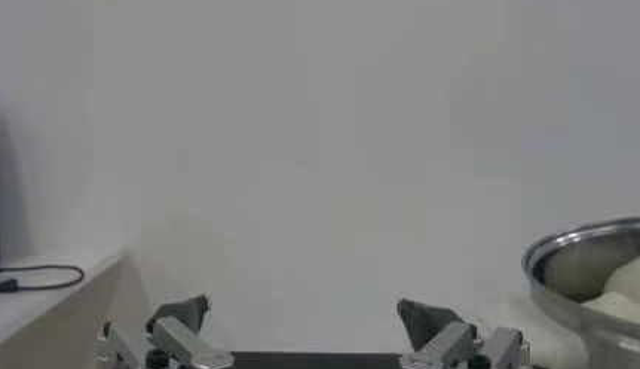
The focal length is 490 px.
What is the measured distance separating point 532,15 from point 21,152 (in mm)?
766

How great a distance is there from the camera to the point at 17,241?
744 mm

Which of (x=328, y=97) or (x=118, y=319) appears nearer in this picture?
(x=328, y=97)

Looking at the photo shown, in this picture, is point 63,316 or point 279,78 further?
point 63,316

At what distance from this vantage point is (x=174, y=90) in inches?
27.59

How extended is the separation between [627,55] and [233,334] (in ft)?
2.194

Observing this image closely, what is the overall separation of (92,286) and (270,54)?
45.3cm

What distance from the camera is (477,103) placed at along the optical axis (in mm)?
680

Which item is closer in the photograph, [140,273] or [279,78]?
[279,78]

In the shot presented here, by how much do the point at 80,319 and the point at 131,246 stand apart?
0.154 metres

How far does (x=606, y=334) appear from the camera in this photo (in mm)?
300

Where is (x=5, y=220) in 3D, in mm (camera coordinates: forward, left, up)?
(741, 502, -58)

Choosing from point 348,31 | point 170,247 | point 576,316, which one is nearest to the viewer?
point 576,316

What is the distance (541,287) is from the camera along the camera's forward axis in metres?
0.355

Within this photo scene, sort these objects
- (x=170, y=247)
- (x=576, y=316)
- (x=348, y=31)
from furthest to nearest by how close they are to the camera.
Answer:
1. (x=170, y=247)
2. (x=348, y=31)
3. (x=576, y=316)

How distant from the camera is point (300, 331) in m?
0.735

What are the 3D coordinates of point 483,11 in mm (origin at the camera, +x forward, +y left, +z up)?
(665, -216, 230)

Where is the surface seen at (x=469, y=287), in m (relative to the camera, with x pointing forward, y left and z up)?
(0.712, -0.213, -0.147)

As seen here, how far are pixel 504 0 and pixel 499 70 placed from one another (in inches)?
3.56

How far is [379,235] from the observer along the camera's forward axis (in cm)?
71.0

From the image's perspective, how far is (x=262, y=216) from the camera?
71.6cm

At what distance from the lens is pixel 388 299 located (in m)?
0.721

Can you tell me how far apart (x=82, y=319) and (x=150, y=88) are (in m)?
0.384
